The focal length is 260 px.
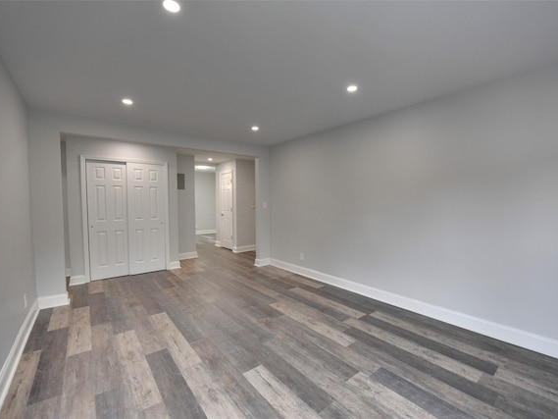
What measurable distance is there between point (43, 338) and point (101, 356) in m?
0.85

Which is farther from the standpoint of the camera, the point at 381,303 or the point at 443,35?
the point at 381,303

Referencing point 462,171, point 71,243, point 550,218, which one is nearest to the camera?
point 550,218

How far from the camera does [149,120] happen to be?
378 centimetres

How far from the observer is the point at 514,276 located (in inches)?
96.4

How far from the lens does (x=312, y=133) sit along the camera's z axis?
452cm

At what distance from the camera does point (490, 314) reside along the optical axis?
8.49 feet

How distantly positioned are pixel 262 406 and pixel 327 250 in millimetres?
2816

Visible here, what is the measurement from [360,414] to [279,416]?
52 cm

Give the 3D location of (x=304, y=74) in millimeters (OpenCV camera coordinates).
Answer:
(241, -1269, 2409)

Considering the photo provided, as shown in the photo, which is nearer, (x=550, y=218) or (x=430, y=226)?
(x=550, y=218)

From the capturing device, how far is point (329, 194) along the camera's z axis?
424 cm

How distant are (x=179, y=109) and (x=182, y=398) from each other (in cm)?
307

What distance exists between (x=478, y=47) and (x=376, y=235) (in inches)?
90.7

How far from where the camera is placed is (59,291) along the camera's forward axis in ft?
11.4

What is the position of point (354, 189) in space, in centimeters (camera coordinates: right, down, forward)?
(114, -30, 386)

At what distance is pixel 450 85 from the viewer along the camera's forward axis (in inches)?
103

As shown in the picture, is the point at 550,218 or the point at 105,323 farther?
the point at 105,323

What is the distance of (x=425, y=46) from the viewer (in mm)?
1970

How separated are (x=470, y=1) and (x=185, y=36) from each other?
6.10 feet

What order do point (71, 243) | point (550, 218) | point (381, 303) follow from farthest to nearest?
1. point (71, 243)
2. point (381, 303)
3. point (550, 218)

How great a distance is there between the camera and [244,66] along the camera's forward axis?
2.27m

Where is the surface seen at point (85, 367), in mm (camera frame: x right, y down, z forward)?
(-1594, 1305, 2162)
